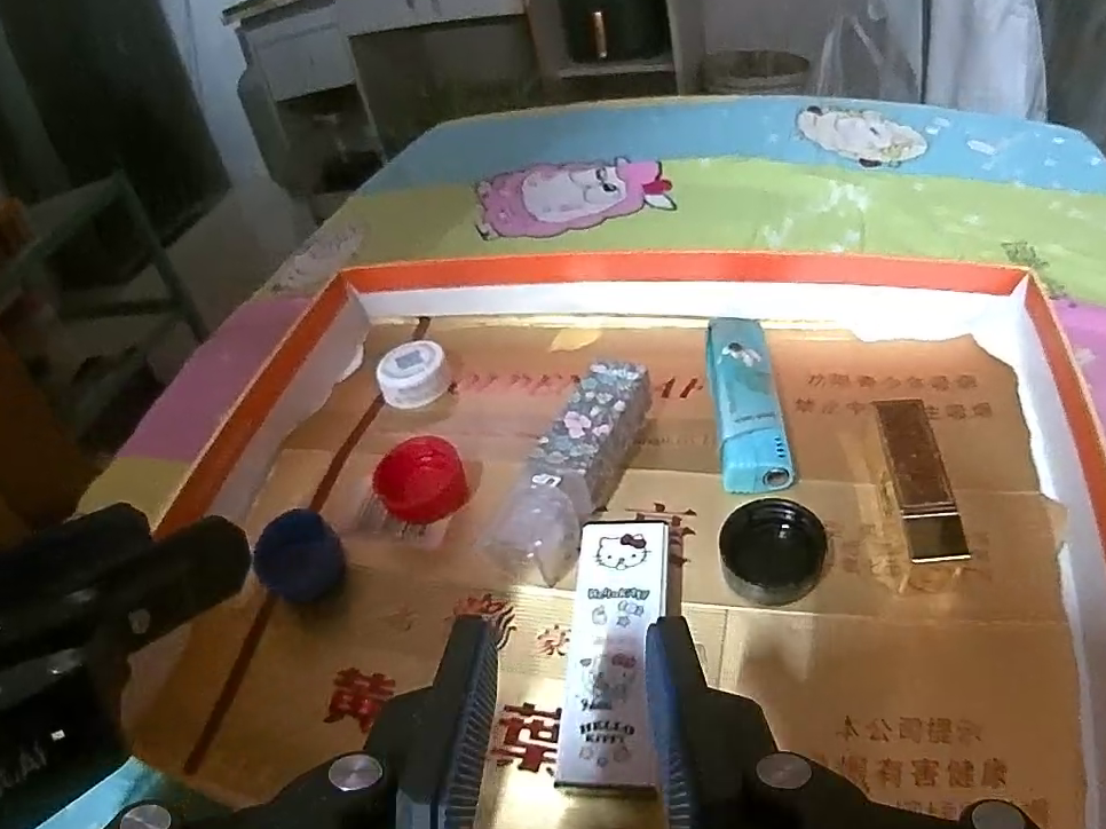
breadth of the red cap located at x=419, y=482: 3.0 cm
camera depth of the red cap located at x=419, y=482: 23.2 cm
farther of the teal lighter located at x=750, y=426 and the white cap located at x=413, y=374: The white cap
